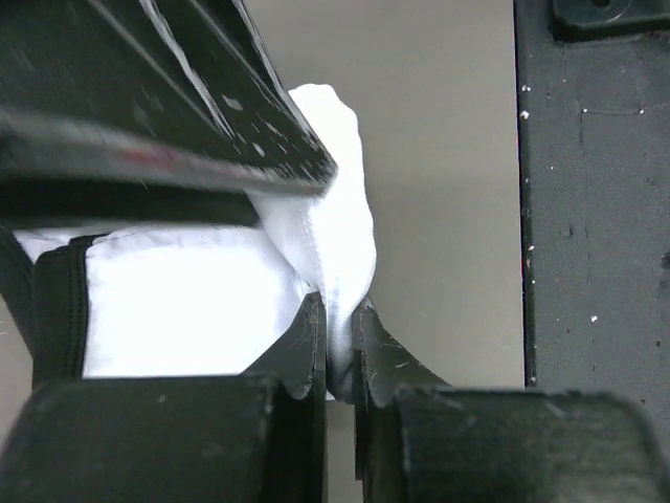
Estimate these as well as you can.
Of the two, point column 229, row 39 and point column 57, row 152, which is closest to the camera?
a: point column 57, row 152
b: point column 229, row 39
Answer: a
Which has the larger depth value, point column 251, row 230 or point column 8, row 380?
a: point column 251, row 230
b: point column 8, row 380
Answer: b
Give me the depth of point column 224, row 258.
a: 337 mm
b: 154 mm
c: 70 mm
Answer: b
